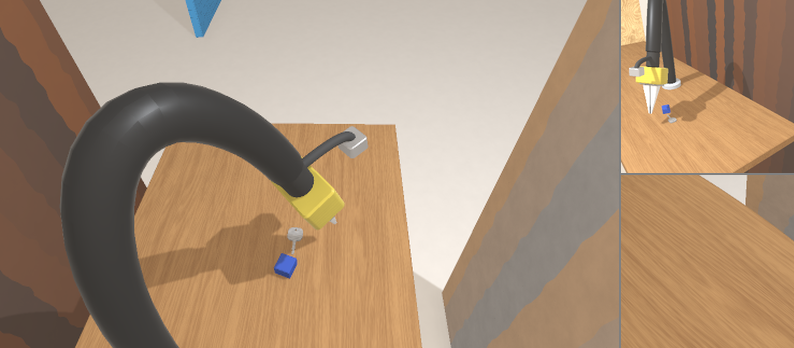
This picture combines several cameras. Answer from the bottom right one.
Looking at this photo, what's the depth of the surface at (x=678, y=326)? Measured from the camera, the surface at (x=678, y=326) is 21 centimeters away.
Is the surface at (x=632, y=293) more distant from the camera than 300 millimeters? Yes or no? no
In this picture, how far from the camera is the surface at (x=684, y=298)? The z-distance from the camera to the surface at (x=684, y=298) is 22 centimeters.
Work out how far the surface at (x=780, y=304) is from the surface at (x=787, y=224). The real-world distance between the surface at (x=780, y=304) and the surface at (x=787, y=224) is approximately 64 centimeters.
